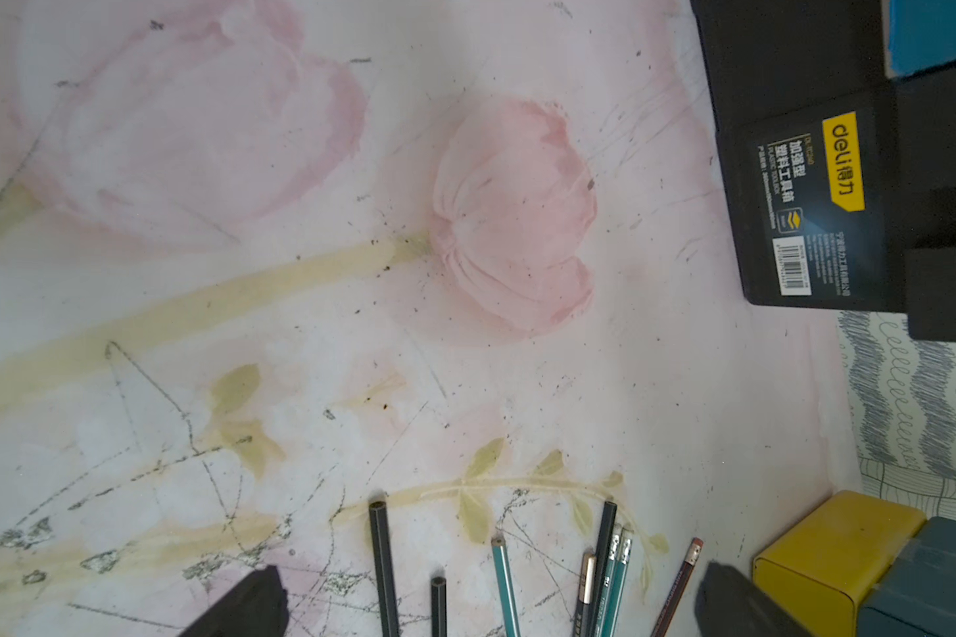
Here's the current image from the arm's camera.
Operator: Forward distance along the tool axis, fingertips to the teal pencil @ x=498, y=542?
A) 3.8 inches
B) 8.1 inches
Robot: A
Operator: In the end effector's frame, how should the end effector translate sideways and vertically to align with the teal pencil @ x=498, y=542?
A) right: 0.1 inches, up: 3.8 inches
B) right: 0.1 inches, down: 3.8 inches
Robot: B
